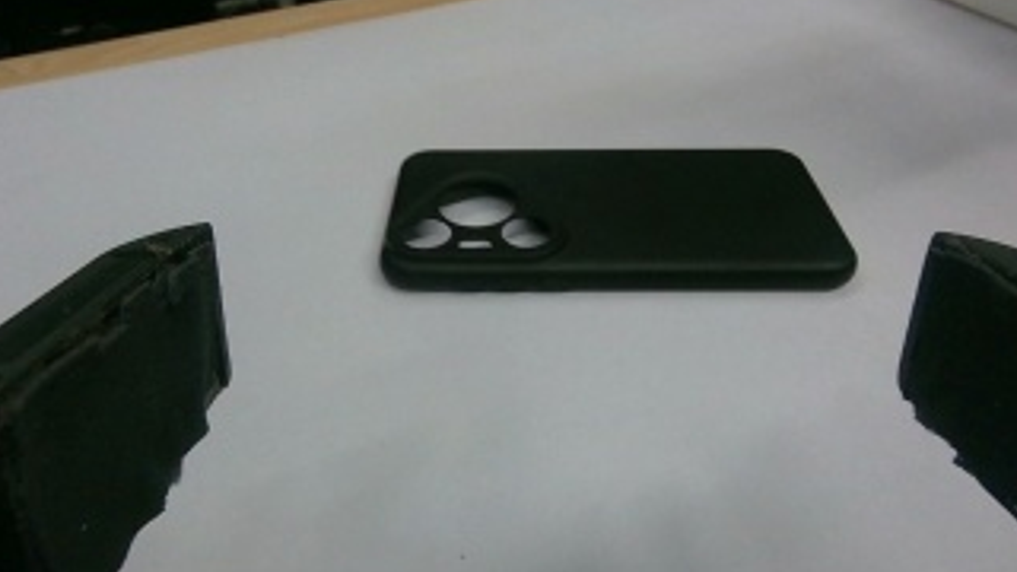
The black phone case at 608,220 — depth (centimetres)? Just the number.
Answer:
25
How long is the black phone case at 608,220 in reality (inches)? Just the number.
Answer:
6
